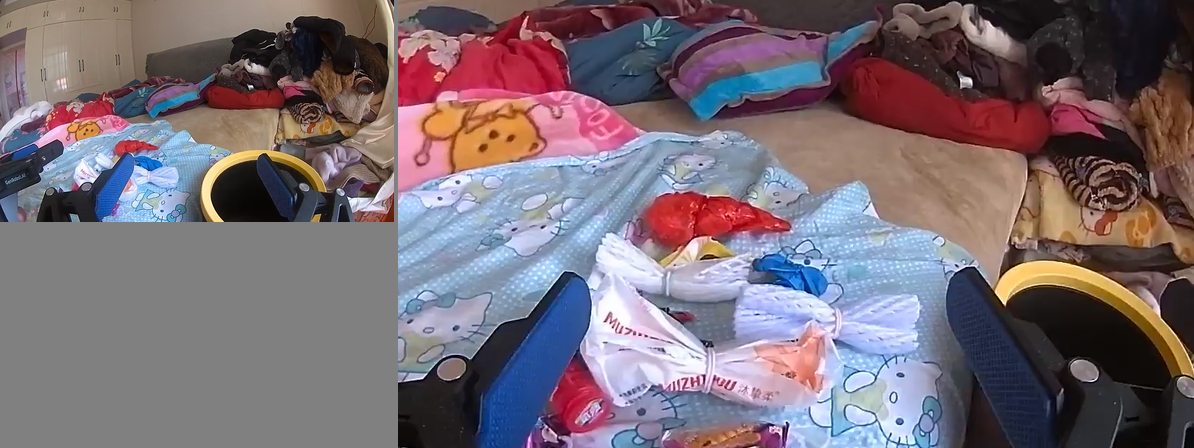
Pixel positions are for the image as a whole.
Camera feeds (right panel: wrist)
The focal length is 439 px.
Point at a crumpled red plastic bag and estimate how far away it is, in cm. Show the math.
Position in the image: (714, 213)
Opposite edges: (641, 225), (758, 208)
Span in pixels = √((758 − 641)² + (225 − 208)²) = 118 px
True span ≈ 12.5 cm
Depth = focal length × true span / span in pixels = 439 × 12.5 / 118 = 46.5 cm
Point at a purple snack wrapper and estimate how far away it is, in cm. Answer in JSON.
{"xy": [725, 447], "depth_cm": 21.2}
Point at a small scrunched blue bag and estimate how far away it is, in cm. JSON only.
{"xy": [791, 273], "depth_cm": 36.9}
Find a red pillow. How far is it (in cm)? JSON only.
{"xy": [948, 106], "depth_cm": 92.4}
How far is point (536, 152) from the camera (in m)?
0.590
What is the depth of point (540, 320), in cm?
8.3
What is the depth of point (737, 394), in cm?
24.6
